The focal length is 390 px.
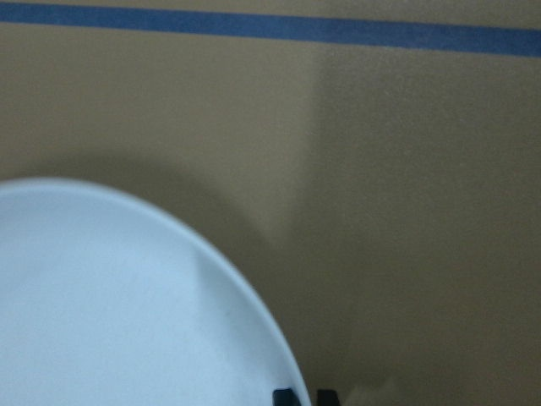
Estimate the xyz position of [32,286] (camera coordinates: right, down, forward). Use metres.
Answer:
(-0.114, 0.040, 0.186)

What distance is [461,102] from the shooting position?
5.93 inches

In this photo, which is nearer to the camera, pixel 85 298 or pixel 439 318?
pixel 439 318

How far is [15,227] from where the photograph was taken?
0.597 ft

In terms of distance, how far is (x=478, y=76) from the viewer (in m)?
0.15

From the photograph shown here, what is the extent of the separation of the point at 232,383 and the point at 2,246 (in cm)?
12.6

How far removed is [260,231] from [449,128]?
0.09 m

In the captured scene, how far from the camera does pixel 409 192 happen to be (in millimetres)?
155

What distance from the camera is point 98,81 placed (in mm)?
183

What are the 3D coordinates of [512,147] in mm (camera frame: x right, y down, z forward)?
(91, -20, 147)

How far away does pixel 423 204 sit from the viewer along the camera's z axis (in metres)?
0.15

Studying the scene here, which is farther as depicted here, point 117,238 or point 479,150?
point 117,238

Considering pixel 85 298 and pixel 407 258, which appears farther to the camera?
pixel 85 298

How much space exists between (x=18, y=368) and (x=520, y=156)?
0.792 feet

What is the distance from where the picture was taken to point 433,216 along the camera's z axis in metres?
0.15

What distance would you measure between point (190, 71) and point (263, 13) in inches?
1.57

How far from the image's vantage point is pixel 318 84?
0.16 metres

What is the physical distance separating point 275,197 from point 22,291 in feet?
0.43

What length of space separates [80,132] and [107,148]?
0.02 m

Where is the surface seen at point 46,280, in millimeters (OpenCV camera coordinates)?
(-106, 37, 184)

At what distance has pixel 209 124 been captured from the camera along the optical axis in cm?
17.2
